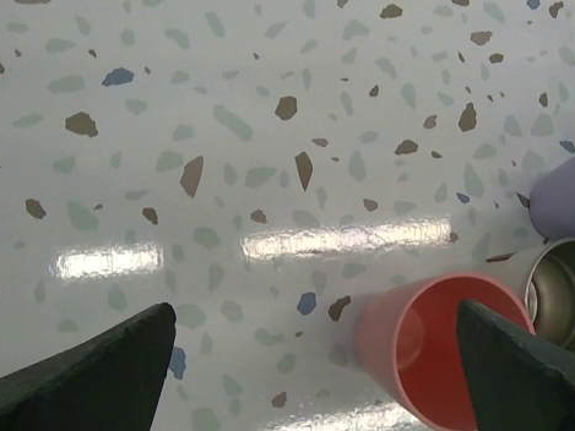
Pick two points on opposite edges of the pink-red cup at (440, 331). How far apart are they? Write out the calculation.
Actual size ≈ 7.2 cm
Edges: (400, 403), (474, 272)
Apparent size = √((474 - 400)² + (403 - 272)²) = 150 px
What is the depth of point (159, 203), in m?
0.30
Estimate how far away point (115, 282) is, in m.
0.29
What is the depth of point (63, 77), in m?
0.30
